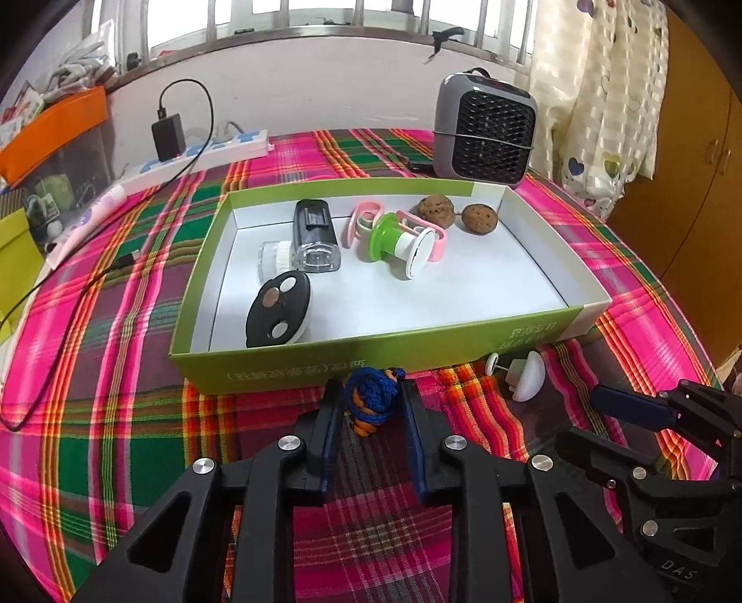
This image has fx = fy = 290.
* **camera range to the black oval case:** 13.1 cm
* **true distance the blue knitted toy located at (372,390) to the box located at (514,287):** 13.3 cm
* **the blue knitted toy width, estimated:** 2.0 cm
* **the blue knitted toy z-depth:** 10.7 cm
